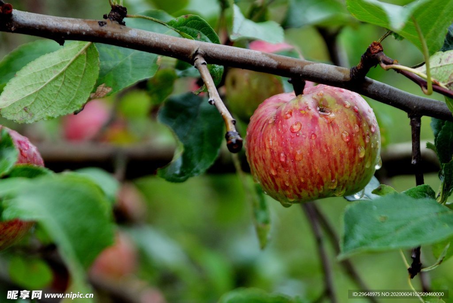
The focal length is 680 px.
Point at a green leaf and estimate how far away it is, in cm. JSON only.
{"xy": [191, 135], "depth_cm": 42.7}
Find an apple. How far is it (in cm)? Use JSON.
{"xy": [313, 144], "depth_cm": 32.9}
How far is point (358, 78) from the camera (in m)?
0.320
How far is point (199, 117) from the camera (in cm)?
43.9
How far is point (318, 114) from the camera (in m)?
0.333
